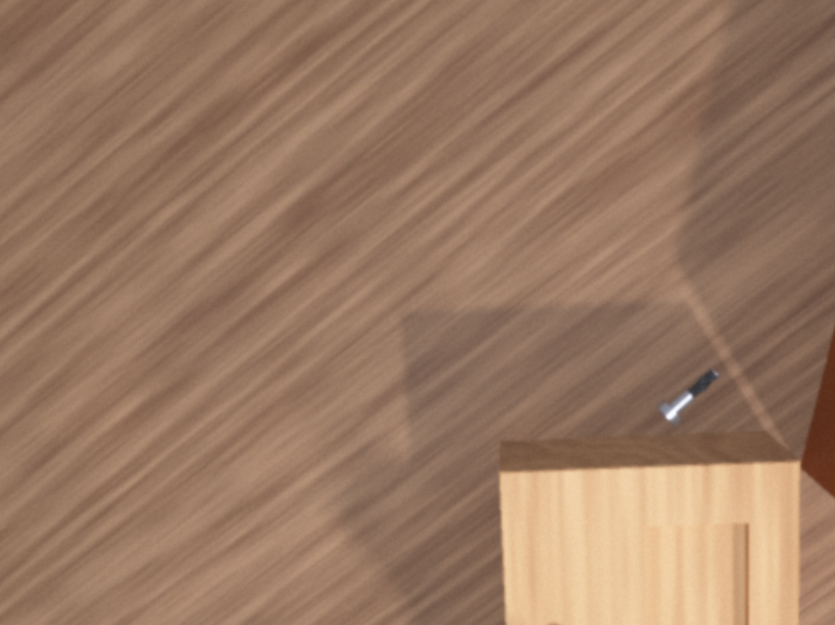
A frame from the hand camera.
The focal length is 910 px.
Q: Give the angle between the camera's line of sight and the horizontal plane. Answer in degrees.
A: 81 degrees
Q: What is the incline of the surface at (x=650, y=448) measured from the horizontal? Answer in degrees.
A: 90 degrees
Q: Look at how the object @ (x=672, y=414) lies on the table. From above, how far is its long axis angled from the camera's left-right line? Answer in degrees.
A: 44 degrees
